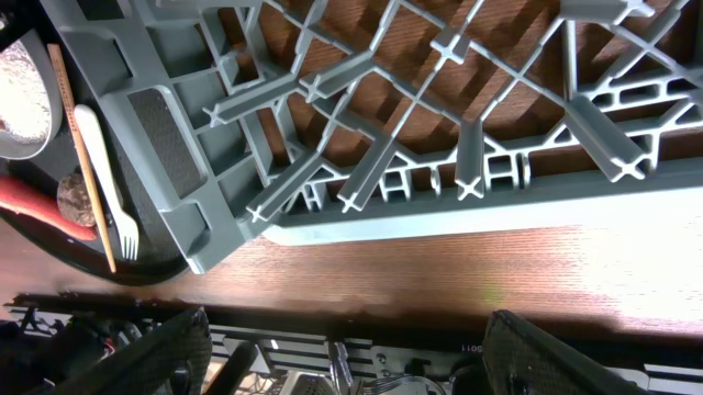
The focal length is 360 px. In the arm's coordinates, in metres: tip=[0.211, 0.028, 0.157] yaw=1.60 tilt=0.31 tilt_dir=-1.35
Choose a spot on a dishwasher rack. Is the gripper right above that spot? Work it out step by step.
Dishwasher rack: pixel (363, 165)
Going straight down, the gripper lands at: (425, 137)
Gap right in the image ≈ -0.025 m
Gap up in the image ≈ 0.002 m
Image right, in the arm's axes = (cos(yaw), sin(yaw)) = (cos(1.60), sin(1.60)) = (-0.029, 1.000)
Image up, in the arm's axes = (-sin(yaw), cos(yaw)) = (-1.000, -0.029)
Move = gap right × image right + gap up × image up = -0.025 × (-0.029, 1.000) + 0.002 × (-1.000, -0.029) = (-0.001, -0.025) m
Target = tip + move = (0.211, 0.028) + (-0.001, -0.025) = (0.210, 0.003) m
Distance to move = √((-0.001)² + (-0.025)²) = 0.025 m
Lined up (within 0.02 m)? 0.025 ≥ 0.02, so no
